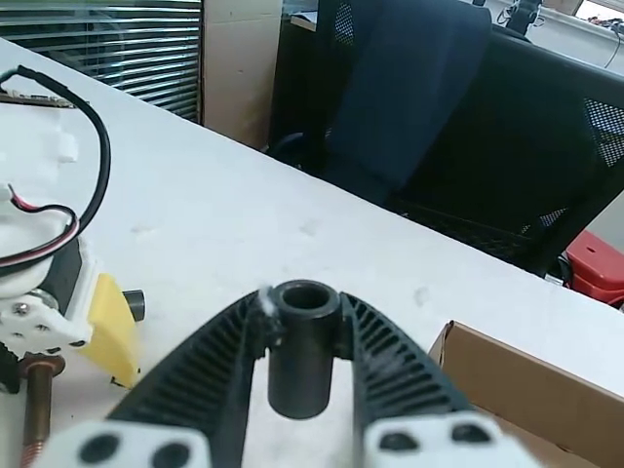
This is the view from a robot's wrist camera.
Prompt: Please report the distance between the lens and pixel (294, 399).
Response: About 5.2 inches from the camera.

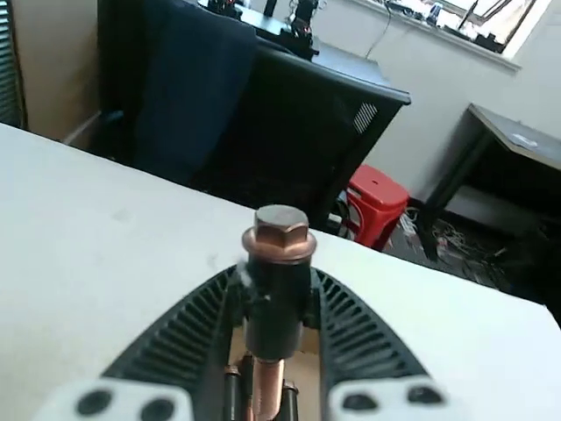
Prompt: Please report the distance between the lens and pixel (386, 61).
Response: About 91.0 inches from the camera.

